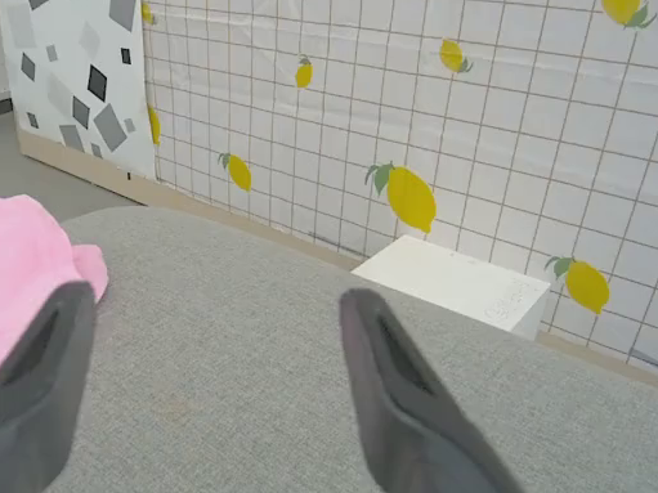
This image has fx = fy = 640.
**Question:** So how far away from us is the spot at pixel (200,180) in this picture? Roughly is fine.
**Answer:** The camera is 125 centimetres from the spot at pixel (200,180).

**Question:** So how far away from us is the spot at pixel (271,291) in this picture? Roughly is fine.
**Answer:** The camera is 45 centimetres from the spot at pixel (271,291).

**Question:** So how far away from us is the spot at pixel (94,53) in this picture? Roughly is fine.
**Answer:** The camera is 127 centimetres from the spot at pixel (94,53).

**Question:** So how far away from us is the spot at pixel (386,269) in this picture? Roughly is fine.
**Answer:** The camera is 93 centimetres from the spot at pixel (386,269).

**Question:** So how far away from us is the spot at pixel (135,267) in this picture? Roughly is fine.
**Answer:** The camera is 47 centimetres from the spot at pixel (135,267).

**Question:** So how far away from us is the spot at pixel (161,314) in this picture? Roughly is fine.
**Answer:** The camera is 41 centimetres from the spot at pixel (161,314).

